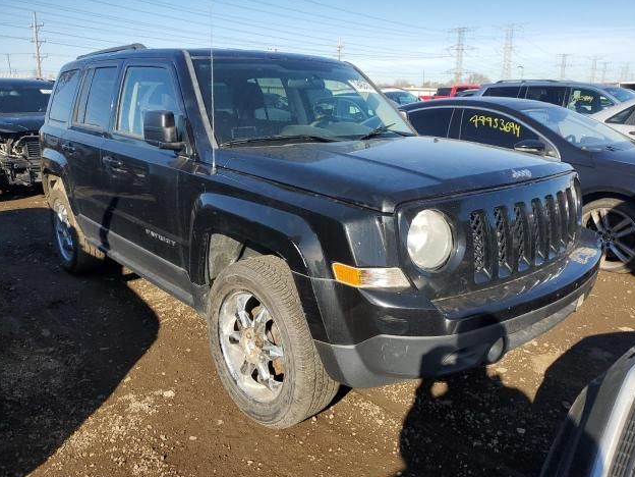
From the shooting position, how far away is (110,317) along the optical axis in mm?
4289

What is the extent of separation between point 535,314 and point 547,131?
362cm

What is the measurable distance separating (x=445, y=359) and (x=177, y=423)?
62.6 inches

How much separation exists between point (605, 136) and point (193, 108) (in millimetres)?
4633

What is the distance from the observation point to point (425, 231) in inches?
93.4

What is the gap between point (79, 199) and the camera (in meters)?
4.63

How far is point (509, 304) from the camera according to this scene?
2.38 metres

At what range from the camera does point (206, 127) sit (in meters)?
3.14

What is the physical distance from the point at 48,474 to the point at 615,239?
5.14 m

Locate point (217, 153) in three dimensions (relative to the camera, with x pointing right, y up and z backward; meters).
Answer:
(-0.58, 0.49, -3.01)

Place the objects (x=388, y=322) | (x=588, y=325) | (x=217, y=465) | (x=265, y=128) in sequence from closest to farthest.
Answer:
(x=388, y=322), (x=217, y=465), (x=265, y=128), (x=588, y=325)

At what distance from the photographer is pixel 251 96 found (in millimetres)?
3405

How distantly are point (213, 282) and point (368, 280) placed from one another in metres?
1.31

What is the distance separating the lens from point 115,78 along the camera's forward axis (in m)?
4.09

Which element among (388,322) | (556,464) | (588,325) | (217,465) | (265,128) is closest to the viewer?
(556,464)

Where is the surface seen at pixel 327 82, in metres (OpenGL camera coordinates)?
(0.07, 1.16, -3.90)

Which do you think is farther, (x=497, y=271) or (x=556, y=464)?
(x=497, y=271)

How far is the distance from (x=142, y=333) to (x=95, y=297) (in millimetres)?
1004

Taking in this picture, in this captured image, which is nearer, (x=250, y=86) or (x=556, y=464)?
(x=556, y=464)

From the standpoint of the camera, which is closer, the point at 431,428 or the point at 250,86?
the point at 431,428

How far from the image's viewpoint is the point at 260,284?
2.61 metres

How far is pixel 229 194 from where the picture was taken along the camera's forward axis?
281cm

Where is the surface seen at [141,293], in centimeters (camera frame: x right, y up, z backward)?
(-161, -50, -482)
